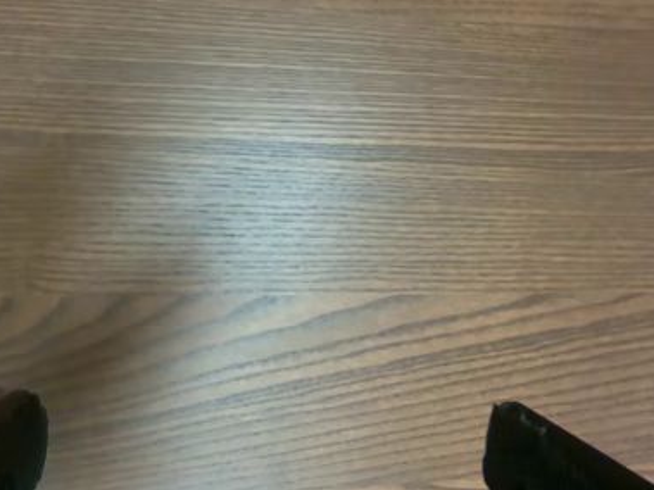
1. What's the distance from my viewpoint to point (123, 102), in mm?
302
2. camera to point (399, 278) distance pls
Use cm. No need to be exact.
36
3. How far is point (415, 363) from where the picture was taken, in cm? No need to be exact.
36
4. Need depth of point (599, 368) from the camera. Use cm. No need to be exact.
40
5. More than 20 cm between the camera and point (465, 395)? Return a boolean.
True
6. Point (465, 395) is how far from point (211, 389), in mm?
163
